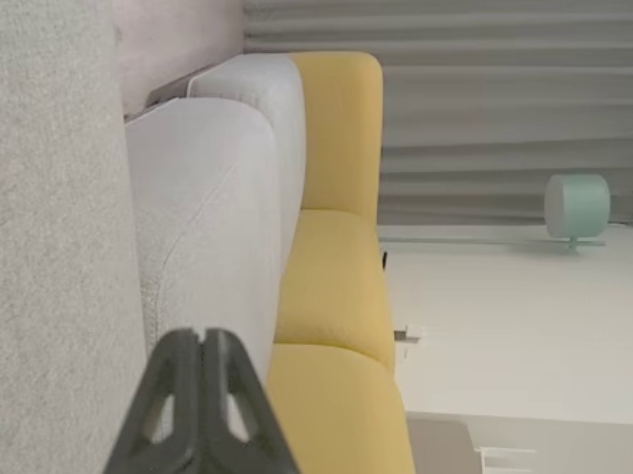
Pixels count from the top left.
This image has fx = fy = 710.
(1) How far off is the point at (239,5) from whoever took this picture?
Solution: Approximately 11.1ft.
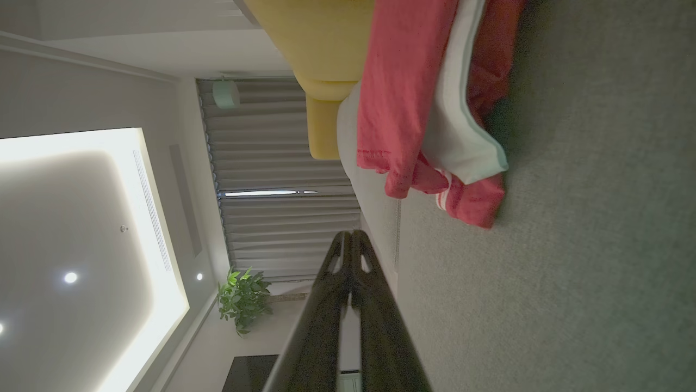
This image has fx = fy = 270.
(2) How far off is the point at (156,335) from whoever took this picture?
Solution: Approximately 9.7ft.
